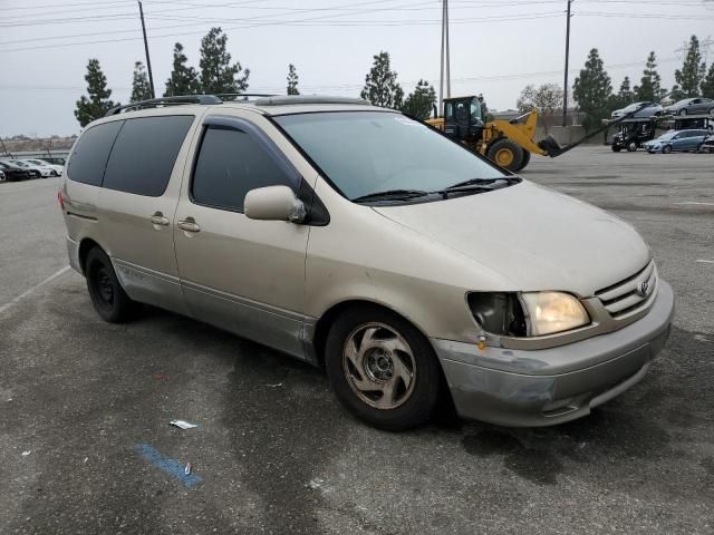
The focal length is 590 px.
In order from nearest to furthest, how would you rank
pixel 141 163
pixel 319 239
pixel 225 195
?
pixel 319 239
pixel 225 195
pixel 141 163

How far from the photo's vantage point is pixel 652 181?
1508 centimetres

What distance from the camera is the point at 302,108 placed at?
375 centimetres

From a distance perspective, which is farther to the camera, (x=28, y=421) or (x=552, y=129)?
(x=552, y=129)

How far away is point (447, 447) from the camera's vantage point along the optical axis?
2895 mm

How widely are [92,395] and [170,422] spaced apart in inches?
29.4

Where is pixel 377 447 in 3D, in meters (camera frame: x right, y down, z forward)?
(0.10, 0.90, 2.93)

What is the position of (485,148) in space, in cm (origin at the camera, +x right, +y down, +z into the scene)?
(465, -428, 2112)

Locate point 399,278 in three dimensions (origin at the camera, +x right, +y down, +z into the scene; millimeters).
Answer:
(199, 49, 2713)

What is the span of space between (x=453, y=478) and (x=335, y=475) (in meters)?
0.54

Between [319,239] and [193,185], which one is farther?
[193,185]

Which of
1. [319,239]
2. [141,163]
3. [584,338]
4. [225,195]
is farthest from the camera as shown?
[141,163]

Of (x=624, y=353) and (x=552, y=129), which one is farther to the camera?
(x=552, y=129)

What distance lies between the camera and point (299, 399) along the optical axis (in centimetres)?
349

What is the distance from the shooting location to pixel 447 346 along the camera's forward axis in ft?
8.58

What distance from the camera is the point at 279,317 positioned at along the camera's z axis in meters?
3.32

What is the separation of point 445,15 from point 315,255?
4004 centimetres

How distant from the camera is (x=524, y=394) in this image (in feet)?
8.13

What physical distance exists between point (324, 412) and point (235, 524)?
3.21 feet

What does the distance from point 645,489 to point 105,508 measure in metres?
2.32

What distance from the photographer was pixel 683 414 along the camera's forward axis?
122 inches

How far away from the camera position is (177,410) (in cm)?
344

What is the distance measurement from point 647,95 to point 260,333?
287ft
